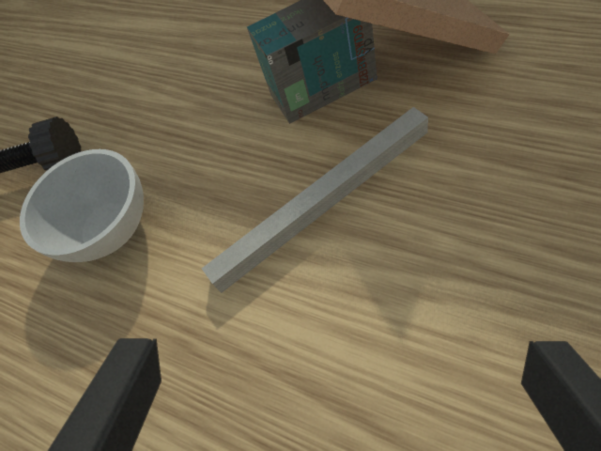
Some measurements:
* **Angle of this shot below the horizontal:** 58 degrees
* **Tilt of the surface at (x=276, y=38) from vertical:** 90 degrees
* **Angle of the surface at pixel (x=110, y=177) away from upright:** 29 degrees
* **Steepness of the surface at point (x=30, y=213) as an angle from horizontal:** 84 degrees
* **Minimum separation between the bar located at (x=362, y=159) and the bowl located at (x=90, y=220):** 2.6 in
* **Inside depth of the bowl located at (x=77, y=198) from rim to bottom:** 1.6 in
